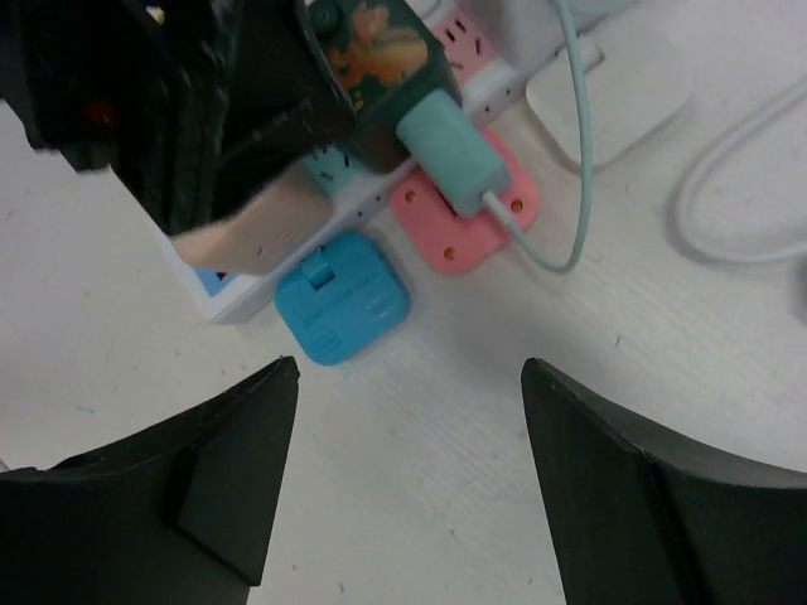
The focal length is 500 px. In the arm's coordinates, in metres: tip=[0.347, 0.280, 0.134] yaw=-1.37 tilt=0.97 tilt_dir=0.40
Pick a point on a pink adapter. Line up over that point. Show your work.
Pink adapter: pixel (452, 242)
Where the gripper would land: (473, 357)
Error right in the picture ≈ -0.006 m
Error up in the picture ≈ 0.057 m
Picture right, in the arm's axes = (cos(yaw), sin(yaw)) = (cos(-1.37), sin(-1.37)) = (0.199, -0.980)
Picture up, in the arm's axes = (-sin(yaw), cos(yaw)) = (0.980, 0.199)
Move = error right · picture right + error up · picture up = -0.006 · (0.199, -0.980) + 0.057 · (0.980, 0.199) = (0.055, 0.017) m
Goal = tip + move = (0.347, 0.280) + (0.055, 0.017) = (0.402, 0.297) m
Distance to move = √(0.055² + 0.017²) = 0.058 m
Already lined up (within 0.02 m)? 0.058 ≥ 0.02, so no
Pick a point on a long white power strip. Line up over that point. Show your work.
Long white power strip: pixel (228, 299)
Where the gripper would land: (473, 357)
Error right in the picture ≈ -0.129 m
Error up in the picture ≈ 0.031 m
Picture right, in the arm's axes = (cos(yaw), sin(yaw)) = (cos(-1.37), sin(-1.37)) = (0.199, -0.980)
Picture up, in the arm's axes = (-sin(yaw), cos(yaw)) = (0.980, 0.199)
Move = error right · picture right + error up · picture up = -0.129 · (0.199, -0.980) + 0.031 · (0.980, 0.199) = (0.005, 0.133) m
Goal = tip + move = (0.347, 0.280) + (0.005, 0.133) = (0.352, 0.413) m
Distance to move = √(0.005² + 0.133²) = 0.133 m
Already lined up (within 0.02 m)? 0.133 ≥ 0.02, so no
